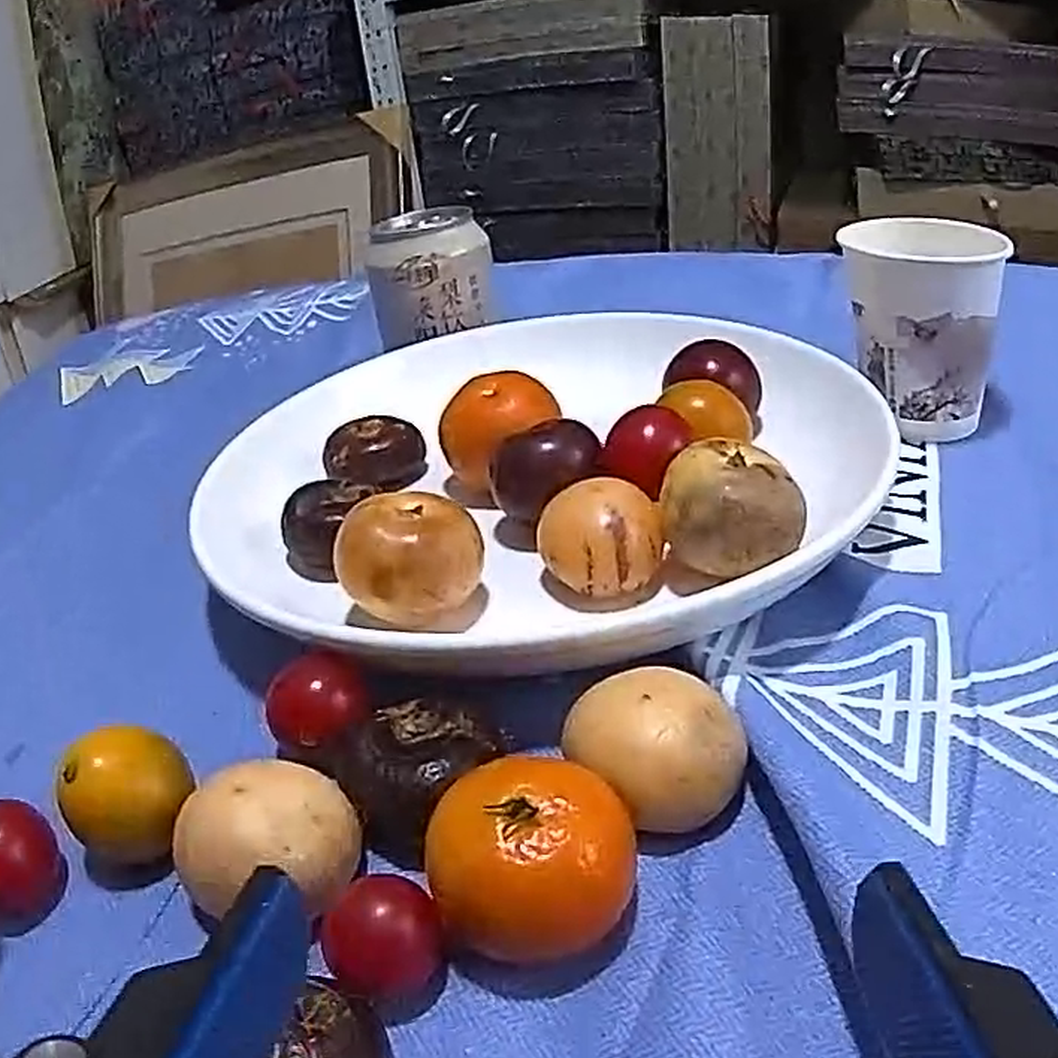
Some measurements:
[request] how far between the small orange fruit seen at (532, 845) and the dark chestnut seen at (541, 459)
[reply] Approx. 15.6 centimetres.
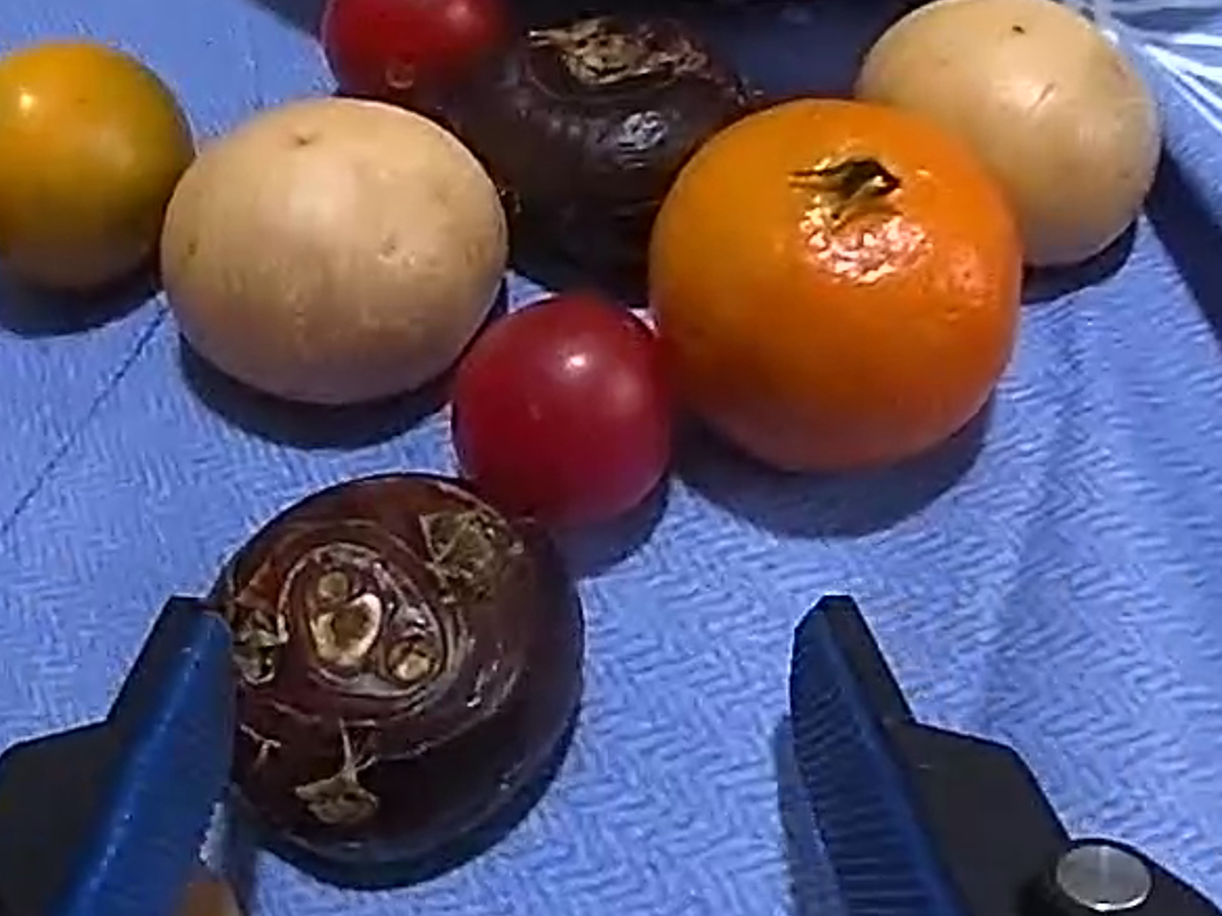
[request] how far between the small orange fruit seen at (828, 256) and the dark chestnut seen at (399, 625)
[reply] Approx. 5.9 centimetres.
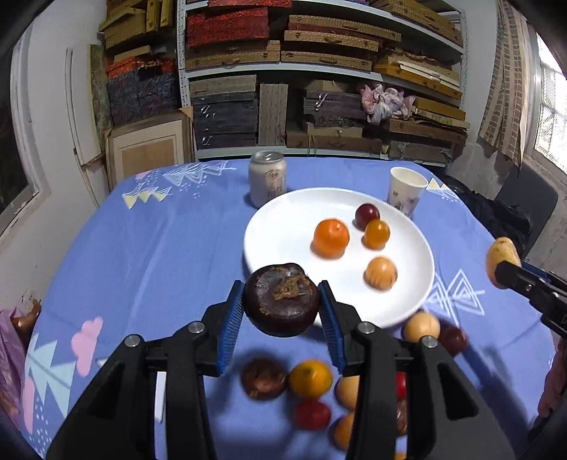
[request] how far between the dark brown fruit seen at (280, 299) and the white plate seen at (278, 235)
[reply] Approx. 20.6 centimetres.
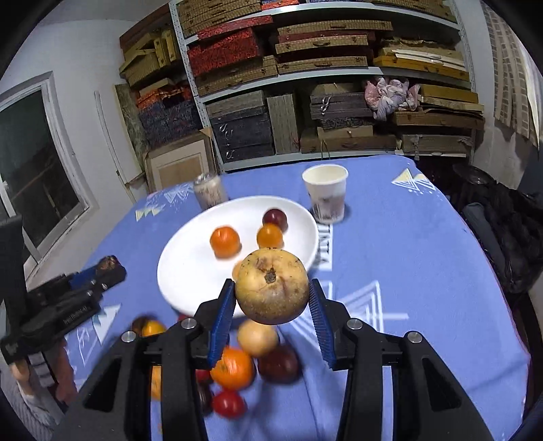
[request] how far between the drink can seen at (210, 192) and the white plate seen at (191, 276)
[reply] Approx. 17.8 centimetres.
